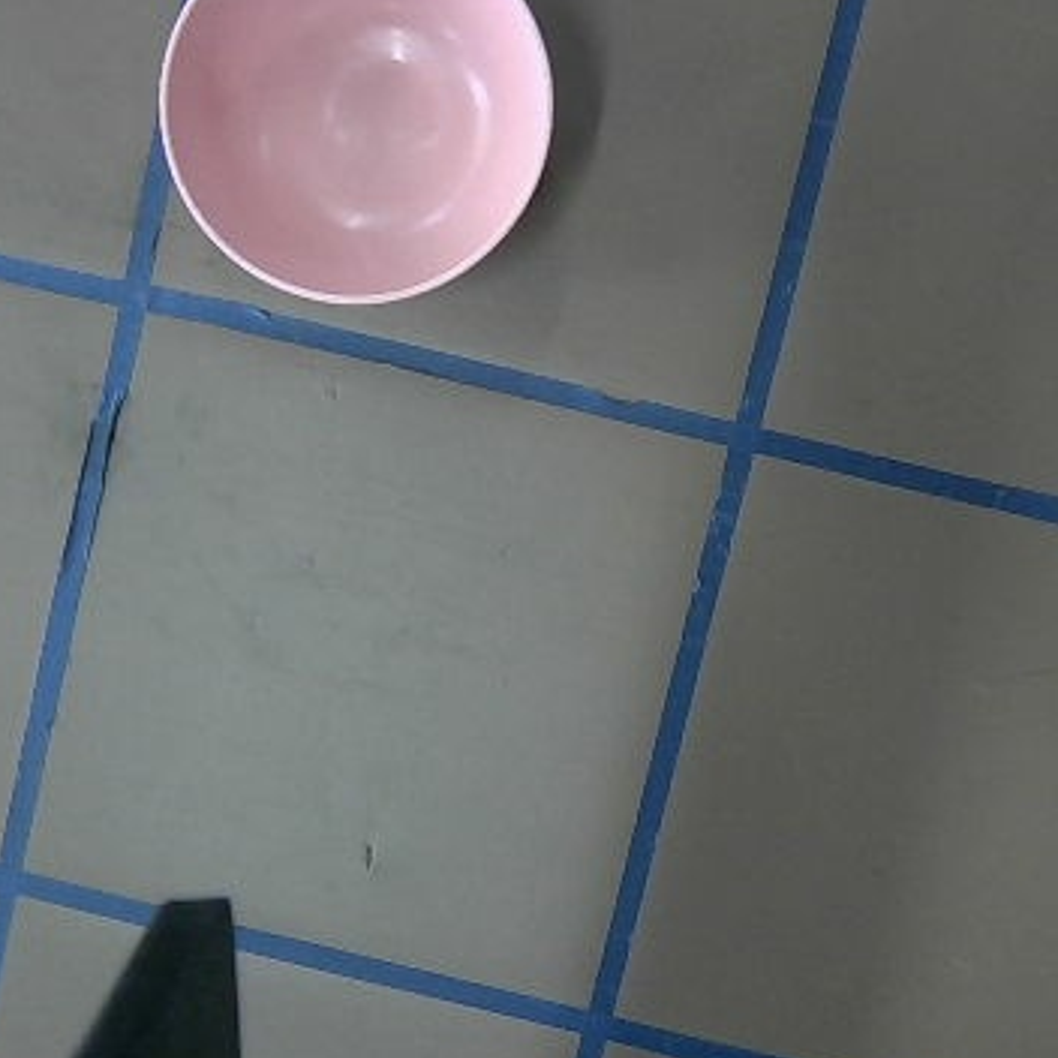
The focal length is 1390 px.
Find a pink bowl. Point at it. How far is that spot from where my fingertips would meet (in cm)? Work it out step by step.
Where the fingertips would meet: at (650, 927), depth: about 16.0 cm
Pink bowl: at (359, 100), depth: about 52.1 cm
Ahead = object depth - fingertip depth = 52.1 - 16.0 = 36.1 cm
Right of the fingertips: about -8.3 cm
Down from the fingertips: about -17.9 cm
Straight-line distance = sqrt(ahead^2 + right^2 + down^2) = sqrt(36.1^2 + (-8.3)^2 + (-17.9)^2) = 41.1 cm
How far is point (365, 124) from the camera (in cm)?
52.2
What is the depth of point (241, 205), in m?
0.500
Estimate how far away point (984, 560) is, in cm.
52.8
